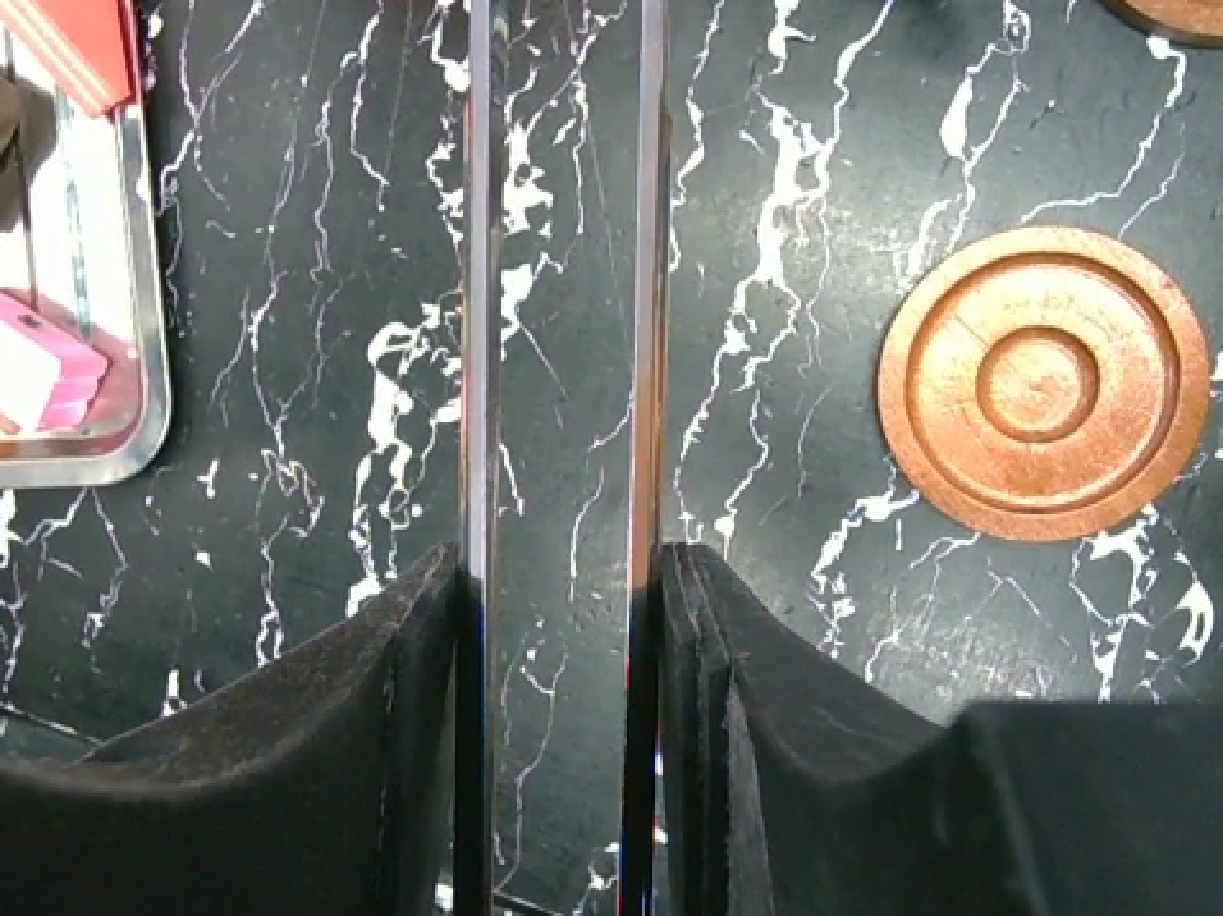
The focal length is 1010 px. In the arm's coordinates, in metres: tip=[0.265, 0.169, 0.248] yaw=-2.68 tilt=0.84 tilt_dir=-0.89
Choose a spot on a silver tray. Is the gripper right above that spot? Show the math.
Silver tray: pixel (62, 239)
Going straight down, the gripper lands at: (726, 452)
Error right in the image ≈ -0.278 m
Error up in the image ≈ 0.086 m
Image right, in the arm's axes = (cos(yaw), sin(yaw)) = (cos(-2.68), sin(-2.68)) = (-0.895, -0.445)
Image up, in the arm's axes = (-sin(yaw), cos(yaw)) = (0.445, -0.895)
Move = error right × image right + error up × image up = -0.278 × (-0.895, -0.445) + 0.086 × (0.445, -0.895) = (0.287, 0.047) m
Target = tip + move = (0.265, 0.169) + (0.287, 0.047) = (0.552, 0.216) m
Distance to move = √(0.287² + 0.047²) = 0.291 m
Lined up (within 0.02 m)? 0.291 ≥ 0.02, so no
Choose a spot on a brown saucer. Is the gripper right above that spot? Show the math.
Brown saucer: pixel (1045, 359)
Going straight down, the gripper lands at: (726, 452)
Error right in the image ≈ 0.111 m
Error up in the image ≈ 0.034 m
Image right, in the arm's axes = (cos(yaw), sin(yaw)) = (cos(-2.68), sin(-2.68)) = (-0.895, -0.445)
Image up, in the arm's axes = (-sin(yaw), cos(yaw)) = (0.445, -0.895)
Move = error right × image right + error up × image up = 0.111 × (-0.895, -0.445) + 0.034 × (0.445, -0.895) = (-0.084, -0.080) m
Target = tip + move = (0.265, 0.169) + (-0.084, -0.080) = (0.181, 0.089) m
Distance to move = √((-0.084)² + (-0.080)²) = 0.116 m
Lined up (within 0.02 m)? 0.116 ≥ 0.02, so no
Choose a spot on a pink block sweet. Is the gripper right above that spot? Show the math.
Pink block sweet: pixel (29, 372)
Going straight down, the gripper lands at: (726, 452)
Error right in the image ≈ -0.273 m
Error up in the image ≈ 0.030 m
Image right, in the arm's axes = (cos(yaw), sin(yaw)) = (cos(-2.68), sin(-2.68)) = (-0.895, -0.445)
Image up, in the arm's axes = (-sin(yaw), cos(yaw)) = (0.445, -0.895)
Move = error right × image right + error up × image up = -0.273 × (-0.895, -0.445) + 0.030 × (0.445, -0.895) = (0.258, 0.095) m
Target = tip + move = (0.265, 0.169) + (0.258, 0.095) = (0.523, 0.264) m
Distance to move = √(0.258² + 0.095²) = 0.275 m
Lined up (within 0.02 m)? 0.275 ≥ 0.02, so no
